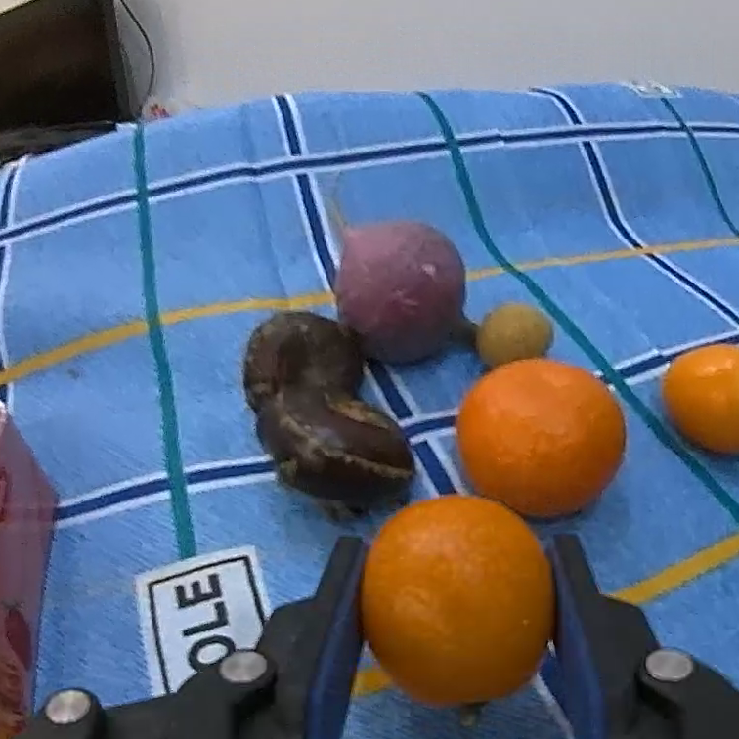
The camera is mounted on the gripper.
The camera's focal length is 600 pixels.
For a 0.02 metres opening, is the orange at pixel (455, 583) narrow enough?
No.
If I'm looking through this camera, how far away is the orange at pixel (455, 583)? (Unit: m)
Around 0.095 metres.
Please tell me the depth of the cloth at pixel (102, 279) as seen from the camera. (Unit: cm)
Around 22.1 centimetres.
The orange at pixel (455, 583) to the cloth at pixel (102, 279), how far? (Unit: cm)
Around 21.5 centimetres.
